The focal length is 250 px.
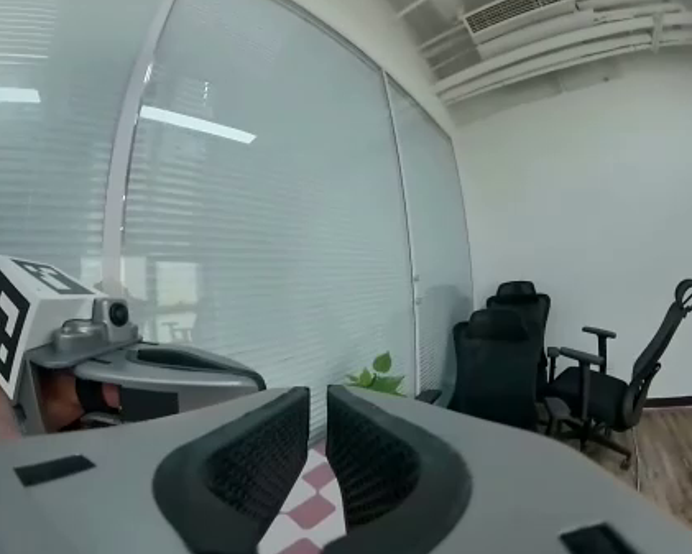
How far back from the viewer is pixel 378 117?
3.534 ft

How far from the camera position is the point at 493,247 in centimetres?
198.8

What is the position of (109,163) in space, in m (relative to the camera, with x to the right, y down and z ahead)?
(-0.472, -0.225, 0.345)

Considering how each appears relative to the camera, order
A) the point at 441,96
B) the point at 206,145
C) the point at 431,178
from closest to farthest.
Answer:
the point at 206,145, the point at 431,178, the point at 441,96

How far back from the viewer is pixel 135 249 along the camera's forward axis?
0.386 m

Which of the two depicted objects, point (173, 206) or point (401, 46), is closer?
point (173, 206)

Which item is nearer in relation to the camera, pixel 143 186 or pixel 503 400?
pixel 143 186

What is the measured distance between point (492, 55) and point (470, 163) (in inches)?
37.35

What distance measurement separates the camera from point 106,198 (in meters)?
0.346

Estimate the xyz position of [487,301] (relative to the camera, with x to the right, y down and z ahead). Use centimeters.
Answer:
(119.3, 21.6, 198.7)

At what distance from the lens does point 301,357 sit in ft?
2.198

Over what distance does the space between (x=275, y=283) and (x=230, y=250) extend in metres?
0.143

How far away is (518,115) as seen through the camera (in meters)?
1.743

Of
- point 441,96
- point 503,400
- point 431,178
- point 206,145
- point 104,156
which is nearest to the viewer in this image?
point 104,156

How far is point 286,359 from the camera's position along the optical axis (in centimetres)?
63.3

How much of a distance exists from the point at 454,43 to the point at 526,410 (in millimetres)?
2764

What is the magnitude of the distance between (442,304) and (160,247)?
1.374 meters

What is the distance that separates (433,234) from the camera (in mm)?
1379

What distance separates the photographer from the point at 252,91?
58.7 centimetres

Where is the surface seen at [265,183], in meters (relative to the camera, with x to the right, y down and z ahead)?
(-0.212, -0.250, 0.614)

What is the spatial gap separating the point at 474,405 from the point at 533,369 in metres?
0.365

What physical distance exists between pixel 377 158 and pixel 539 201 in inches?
63.25

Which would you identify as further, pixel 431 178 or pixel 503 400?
pixel 431 178
